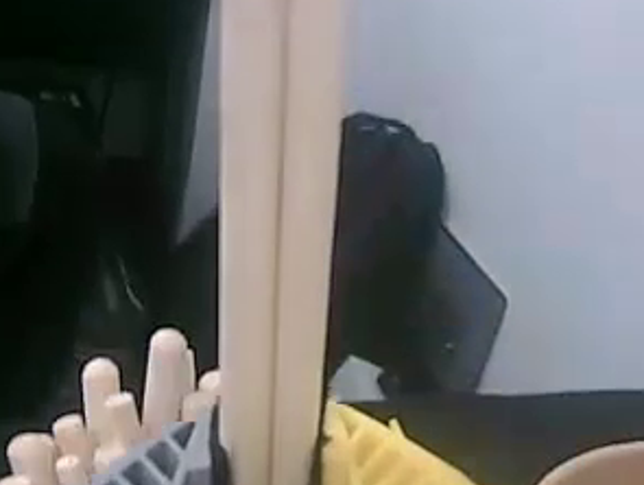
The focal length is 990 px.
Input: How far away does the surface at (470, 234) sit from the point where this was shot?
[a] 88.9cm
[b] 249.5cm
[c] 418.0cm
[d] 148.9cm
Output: [a] 88.9cm
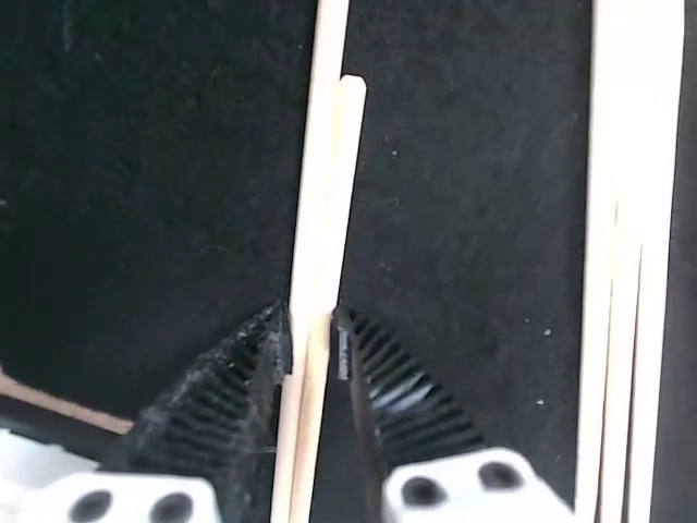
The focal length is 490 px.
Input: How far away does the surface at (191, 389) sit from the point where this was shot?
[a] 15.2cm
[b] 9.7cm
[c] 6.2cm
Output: [b] 9.7cm
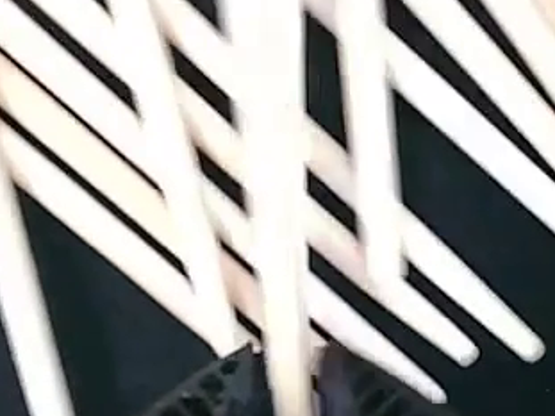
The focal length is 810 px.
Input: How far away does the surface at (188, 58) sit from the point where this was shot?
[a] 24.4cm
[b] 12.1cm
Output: [b] 12.1cm
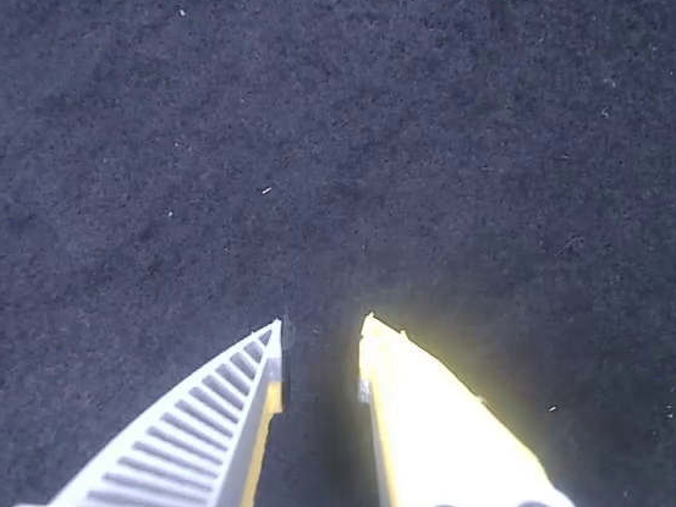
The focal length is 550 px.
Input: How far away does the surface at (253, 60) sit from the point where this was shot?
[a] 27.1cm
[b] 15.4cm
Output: [b] 15.4cm
